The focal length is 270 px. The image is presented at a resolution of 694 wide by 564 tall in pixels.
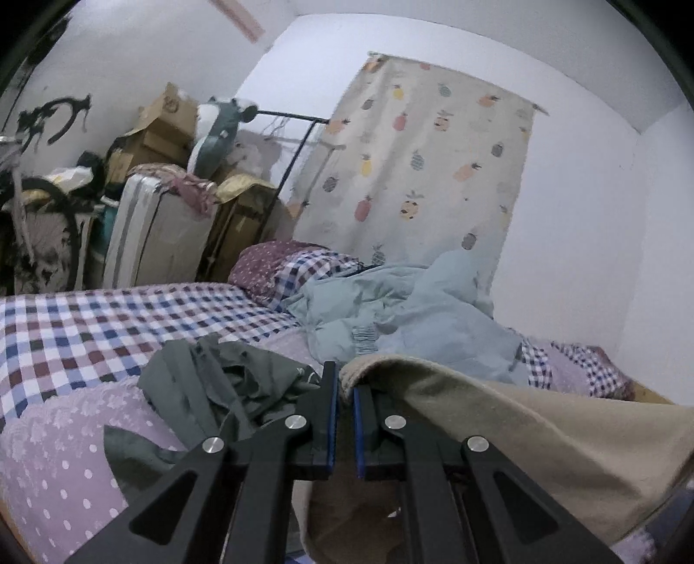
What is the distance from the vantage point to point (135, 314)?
0.414 m

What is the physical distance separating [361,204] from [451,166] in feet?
1.815

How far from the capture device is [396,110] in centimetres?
129.0

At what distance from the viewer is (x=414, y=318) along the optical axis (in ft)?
2.170

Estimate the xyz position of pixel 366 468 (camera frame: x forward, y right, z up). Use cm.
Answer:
(6.3, 0.7, -4.6)

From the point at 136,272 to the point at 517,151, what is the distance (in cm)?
200.8

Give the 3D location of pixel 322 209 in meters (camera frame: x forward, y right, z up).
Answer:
(1.447, -0.108, 0.515)

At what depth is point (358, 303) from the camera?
786 millimetres

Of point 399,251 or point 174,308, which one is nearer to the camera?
point 174,308

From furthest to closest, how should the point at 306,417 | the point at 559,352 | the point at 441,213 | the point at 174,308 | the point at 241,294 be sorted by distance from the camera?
the point at 441,213
the point at 559,352
the point at 241,294
the point at 174,308
the point at 306,417

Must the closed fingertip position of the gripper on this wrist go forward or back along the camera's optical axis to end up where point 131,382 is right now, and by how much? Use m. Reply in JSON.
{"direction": "forward", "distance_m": 0.129}

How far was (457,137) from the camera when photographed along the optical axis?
121.5cm

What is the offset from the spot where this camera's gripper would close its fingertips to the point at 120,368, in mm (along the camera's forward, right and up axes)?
(137, -306, -59)

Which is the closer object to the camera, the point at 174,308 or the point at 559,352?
the point at 174,308

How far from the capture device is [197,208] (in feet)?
3.230

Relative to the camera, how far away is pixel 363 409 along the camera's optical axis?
0.087 metres

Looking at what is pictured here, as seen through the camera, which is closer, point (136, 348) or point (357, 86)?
point (136, 348)

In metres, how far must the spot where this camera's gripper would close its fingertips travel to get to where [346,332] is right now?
0.536

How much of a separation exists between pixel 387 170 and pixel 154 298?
50.94 inches

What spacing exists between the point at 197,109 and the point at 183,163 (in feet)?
1.194

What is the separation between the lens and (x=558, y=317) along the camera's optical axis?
1127mm

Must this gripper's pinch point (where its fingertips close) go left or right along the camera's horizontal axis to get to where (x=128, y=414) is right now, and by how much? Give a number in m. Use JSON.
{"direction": "left", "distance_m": 0.244}

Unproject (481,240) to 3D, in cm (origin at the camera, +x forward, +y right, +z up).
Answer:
(123.8, 72.9, 31.6)

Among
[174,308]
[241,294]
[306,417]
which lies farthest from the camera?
[241,294]

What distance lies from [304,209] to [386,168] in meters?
0.524

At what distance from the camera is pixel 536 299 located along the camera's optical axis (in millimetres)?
1167

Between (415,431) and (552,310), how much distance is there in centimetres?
156.3
